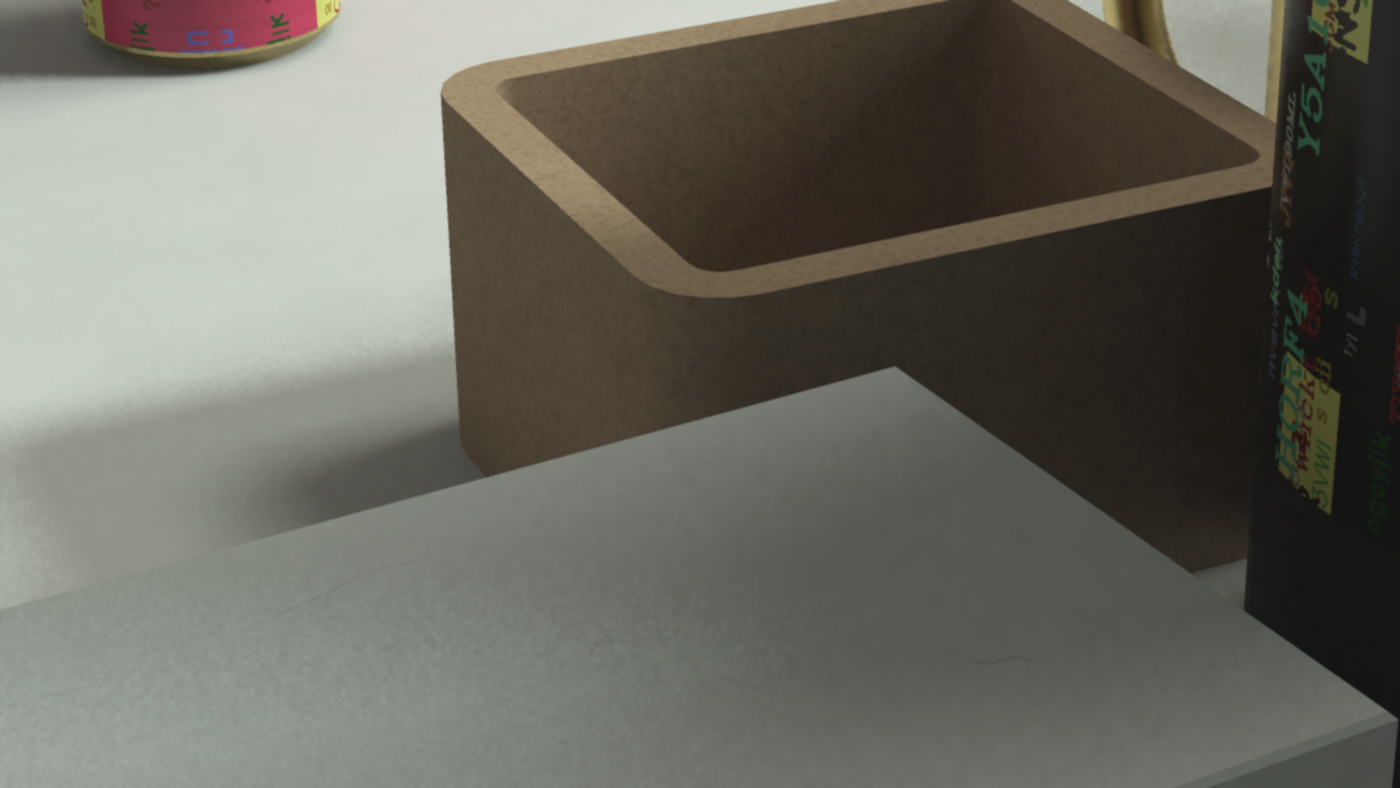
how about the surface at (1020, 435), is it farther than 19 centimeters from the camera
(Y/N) Y
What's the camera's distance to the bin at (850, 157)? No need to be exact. 51 centimeters
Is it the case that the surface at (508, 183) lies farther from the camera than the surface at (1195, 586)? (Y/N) Y
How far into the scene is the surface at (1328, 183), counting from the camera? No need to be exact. 37 centimeters
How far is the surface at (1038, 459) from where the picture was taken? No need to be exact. 44 centimeters
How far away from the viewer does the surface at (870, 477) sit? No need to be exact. 37 centimeters
